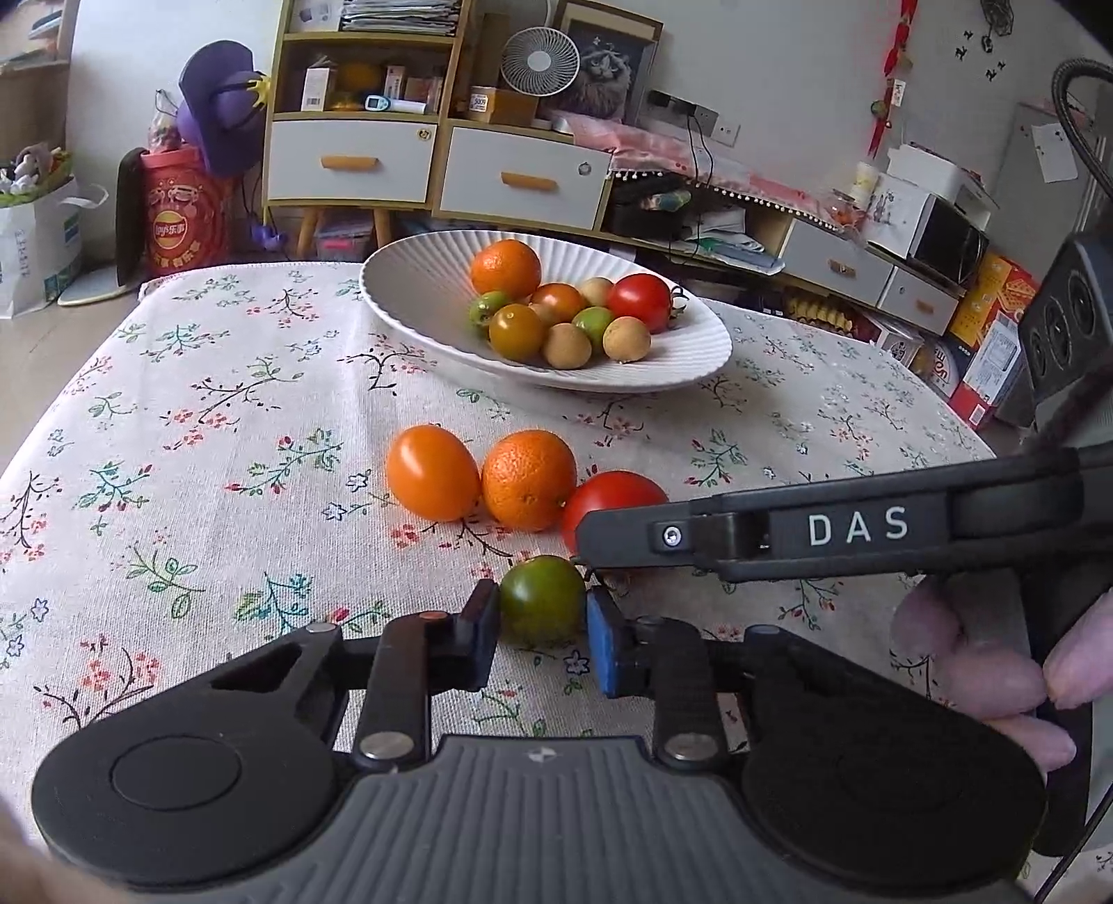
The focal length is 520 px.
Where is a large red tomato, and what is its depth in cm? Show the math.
Location: (612, 487)
Opposite edges: (561, 527), (648, 479)
Apparent size = √((648 − 561)² + (527 − 479)²) = 99 px
Real size ≈ 3.5 cm
Depth = focal length × real size ÷ apparent size = 520 × 3.5 ÷ 99 = 18.4 cm
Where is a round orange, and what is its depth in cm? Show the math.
Location: (531, 466)
Opposite edges: (529, 430), (529, 530)
Apparent size = 530 − 430 = 100 px
Real size ≈ 3.6 cm
Depth = focal length × real size ÷ apparent size = 520 × 3.6 ÷ 100 = 18.7 cm
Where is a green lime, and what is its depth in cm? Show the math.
Location: (542, 597)
Opposite edges: (542, 555), (542, 644)
Apparent size = 644 − 555 = 89 px
Real size ≈ 2.6 cm
Depth = focal length × real size ÷ apparent size = 520 × 2.6 ÷ 89 = 15.2 cm
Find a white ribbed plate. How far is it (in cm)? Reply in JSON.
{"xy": [415, 280], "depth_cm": 27.9}
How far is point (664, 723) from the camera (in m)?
0.07
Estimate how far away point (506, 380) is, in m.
0.26
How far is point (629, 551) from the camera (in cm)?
12.6
